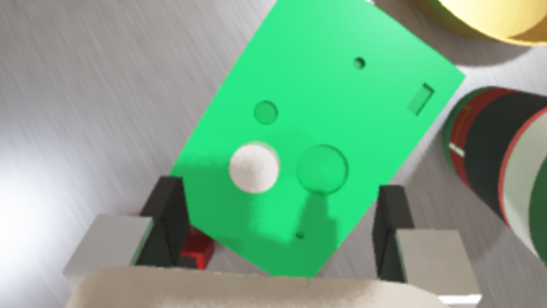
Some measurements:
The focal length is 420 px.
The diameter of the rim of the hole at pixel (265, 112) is 1.3 cm.
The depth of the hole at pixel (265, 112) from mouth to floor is 0.6 cm.
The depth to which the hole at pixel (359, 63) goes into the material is 0.8 cm.
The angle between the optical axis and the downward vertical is 15°.
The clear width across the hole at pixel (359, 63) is 0.7 cm.
